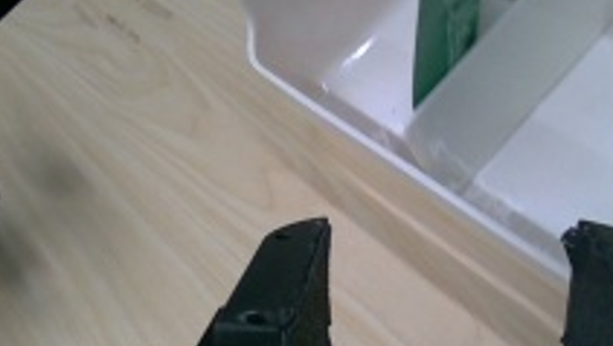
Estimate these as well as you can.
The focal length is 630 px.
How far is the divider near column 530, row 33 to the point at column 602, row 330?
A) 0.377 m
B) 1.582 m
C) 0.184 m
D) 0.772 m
C) 0.184 m
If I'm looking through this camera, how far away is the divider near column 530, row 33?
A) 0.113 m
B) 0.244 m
B) 0.244 m
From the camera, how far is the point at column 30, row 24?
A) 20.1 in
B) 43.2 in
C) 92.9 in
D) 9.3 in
A) 20.1 in
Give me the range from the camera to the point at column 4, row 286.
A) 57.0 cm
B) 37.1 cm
B) 37.1 cm
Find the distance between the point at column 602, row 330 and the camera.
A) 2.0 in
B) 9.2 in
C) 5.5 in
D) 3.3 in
D) 3.3 in
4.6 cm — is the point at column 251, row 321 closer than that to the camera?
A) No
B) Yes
A) No
